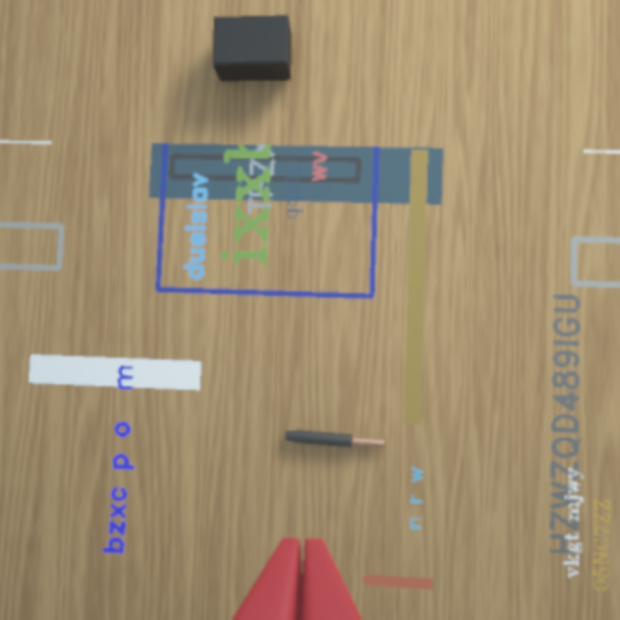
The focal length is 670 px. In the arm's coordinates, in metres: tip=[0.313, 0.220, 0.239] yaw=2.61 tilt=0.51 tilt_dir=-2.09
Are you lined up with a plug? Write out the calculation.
Plug: pixel (329, 438)
Spot straight below the gripper: (331, 436)
Error right in the picture ≈ -0.001 m
Error up in the picture ≈ -0.001 m
Picture right, in the arm's axes = (cos(yaw), sin(yaw)) = (cos(2.61), sin(2.61)) = (-0.862, 0.507)
Picture up, in the arm's axes = (-sin(yaw), cos(yaw)) = (-0.507, -0.862)
Move = error right × picture right + error up × picture up = -0.001 × (-0.862, 0.507) + (-0.001) × (-0.507, -0.862) = (0.001, 0.000) m
New position = tip + move = (0.313, 0.220) + (0.001, 0.000) = (0.314, 0.220) m
Length of the move = √(0.001² + 0.000²) = 0.001 m
Lined up (within 0.02 m)? 0.001 < 0.02, so yes
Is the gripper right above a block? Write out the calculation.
Block: pixel (252, 49)
Spot straight below the gripper: (331, 436)
Error right in the picture ≈ -0.038 m
Error up in the picture ≈ 0.209 m
Picture right, in the arm's axes = (cos(yaw), sin(yaw)) = (cos(2.61), sin(2.61)) = (-0.862, 0.507)
Picture up, in the arm's axes = (-sin(yaw), cos(yaw)) = (-0.507, -0.862)
Move = error right × picture right + error up × picture up = -0.038 × (-0.862, 0.507) + 0.209 × (-0.507, -0.862) = (-0.073, -0.199) m
New position = tip + move = (0.313, 0.220) + (-0.073, -0.199) = (0.240, 0.021) m
Length of the move = √((-0.073)² + (-0.199)²) = 0.212 m
Lined up (within 0.02 m)? 0.212 ≥ 0.02, so no
